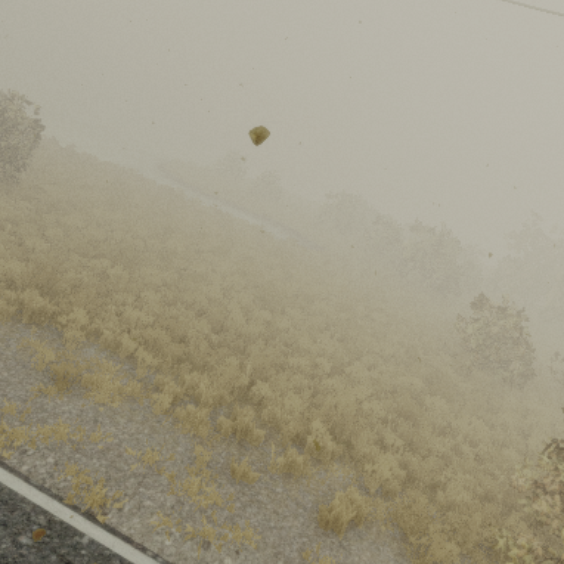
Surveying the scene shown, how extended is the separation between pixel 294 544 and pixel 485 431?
6064mm

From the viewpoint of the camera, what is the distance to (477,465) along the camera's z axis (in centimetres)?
923

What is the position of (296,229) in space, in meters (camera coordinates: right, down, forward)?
(1.04, -3.47, 30.42)

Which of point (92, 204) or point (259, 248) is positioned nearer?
point (92, 204)

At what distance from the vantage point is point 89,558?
5341 mm

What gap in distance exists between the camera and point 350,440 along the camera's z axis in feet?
30.7

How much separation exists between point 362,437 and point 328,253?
1564 centimetres

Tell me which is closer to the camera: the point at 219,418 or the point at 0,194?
the point at 219,418

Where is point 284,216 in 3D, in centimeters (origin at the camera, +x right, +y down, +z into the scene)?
(29, -457, 3211)

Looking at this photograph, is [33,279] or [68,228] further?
[68,228]

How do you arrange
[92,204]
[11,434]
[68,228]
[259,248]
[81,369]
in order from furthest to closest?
[259,248] → [92,204] → [68,228] → [81,369] → [11,434]

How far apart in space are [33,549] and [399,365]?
10.6m

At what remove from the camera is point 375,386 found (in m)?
11.4

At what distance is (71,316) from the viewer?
30.2 ft

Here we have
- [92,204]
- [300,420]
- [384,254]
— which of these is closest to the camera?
[300,420]

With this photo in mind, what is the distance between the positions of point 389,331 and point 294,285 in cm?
357

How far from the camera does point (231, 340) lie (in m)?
11.6

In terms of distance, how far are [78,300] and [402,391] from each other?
765 cm

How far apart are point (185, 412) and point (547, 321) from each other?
23891 millimetres

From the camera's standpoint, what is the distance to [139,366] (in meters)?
9.38

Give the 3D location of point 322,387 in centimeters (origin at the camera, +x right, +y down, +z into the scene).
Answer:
(95, 228, 1061)

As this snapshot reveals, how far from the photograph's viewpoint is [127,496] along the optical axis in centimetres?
645
